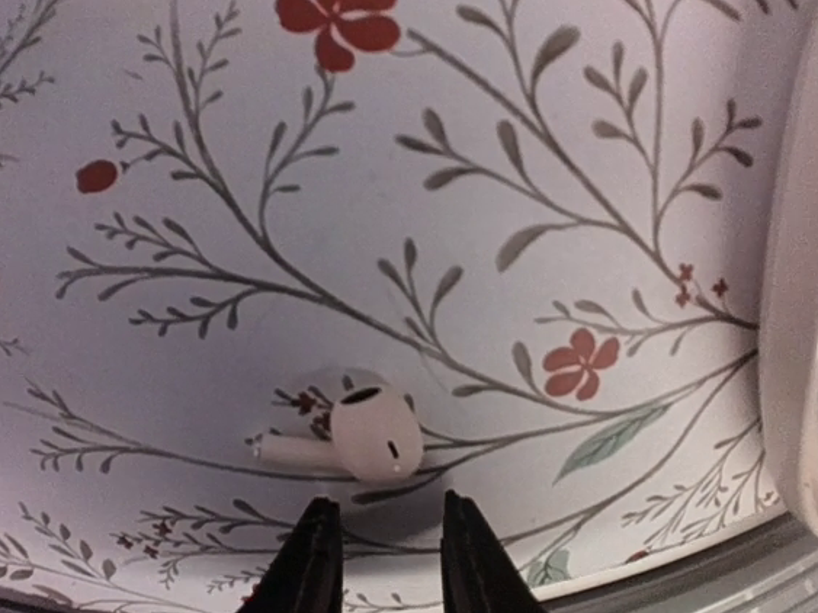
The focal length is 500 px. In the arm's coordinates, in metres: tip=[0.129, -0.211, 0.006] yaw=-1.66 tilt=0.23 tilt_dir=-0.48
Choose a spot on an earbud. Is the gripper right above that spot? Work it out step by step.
Earbud: at (377, 440)
Spot straight below the gripper: (391, 509)
Offset right in the picture ≈ -0.004 m
Offset up in the picture ≈ 0.025 m
Picture right, in the arm's axes = (cos(yaw), sin(yaw)) = (cos(-1.66), sin(-1.66)) = (-0.089, -0.996)
Picture up, in the arm's axes = (-sin(yaw), cos(yaw)) = (0.996, -0.089)
Move = offset right × picture right + offset up × picture up = -0.004 × (-0.089, -0.996) + 0.025 × (0.996, -0.089) = (0.025, 0.002) m
New position = tip + move = (0.129, -0.211) + (0.025, 0.002) = (0.154, -0.209) m
Distance to move = √(0.025² + 0.002²) = 0.025 m
Lined up (within 0.02 m)? 0.025 ≥ 0.02, so no
